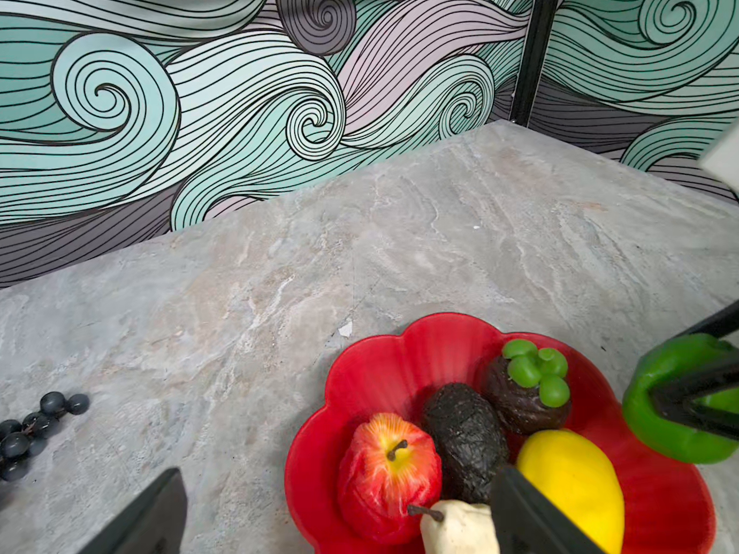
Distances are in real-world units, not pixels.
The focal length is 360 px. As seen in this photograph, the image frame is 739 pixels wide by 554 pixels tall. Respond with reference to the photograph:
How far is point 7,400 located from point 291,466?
0.324 metres

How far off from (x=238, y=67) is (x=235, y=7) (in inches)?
2.66

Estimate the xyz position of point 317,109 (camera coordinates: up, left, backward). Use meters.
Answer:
(0.265, 0.092, -0.603)

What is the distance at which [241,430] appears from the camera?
12.26 inches

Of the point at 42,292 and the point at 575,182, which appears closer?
the point at 42,292

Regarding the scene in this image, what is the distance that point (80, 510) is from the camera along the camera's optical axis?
0.264m

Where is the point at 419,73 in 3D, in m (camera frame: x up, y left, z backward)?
(0.350, -0.089, -0.671)

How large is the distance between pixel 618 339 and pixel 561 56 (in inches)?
23.37

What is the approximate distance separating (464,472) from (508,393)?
0.061 m

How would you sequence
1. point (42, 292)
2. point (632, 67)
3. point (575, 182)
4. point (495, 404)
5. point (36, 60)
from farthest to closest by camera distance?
point (632, 67), point (575, 182), point (42, 292), point (36, 60), point (495, 404)

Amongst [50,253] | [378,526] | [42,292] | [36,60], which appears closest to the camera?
[378,526]

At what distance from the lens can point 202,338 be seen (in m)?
0.386

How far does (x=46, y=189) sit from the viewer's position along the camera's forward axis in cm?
44.9

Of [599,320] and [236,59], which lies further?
[236,59]

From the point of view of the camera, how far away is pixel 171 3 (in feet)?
1.409

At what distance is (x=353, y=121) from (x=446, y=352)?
0.467 meters

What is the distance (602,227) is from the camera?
0.514 metres

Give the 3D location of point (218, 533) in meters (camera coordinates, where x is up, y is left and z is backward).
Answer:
(-0.176, 0.112, -0.256)

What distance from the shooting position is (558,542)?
0.232ft

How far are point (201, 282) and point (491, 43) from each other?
68.1cm

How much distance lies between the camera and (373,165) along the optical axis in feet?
2.203

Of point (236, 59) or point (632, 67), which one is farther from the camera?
point (632, 67)

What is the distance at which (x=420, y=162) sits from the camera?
2.208 feet
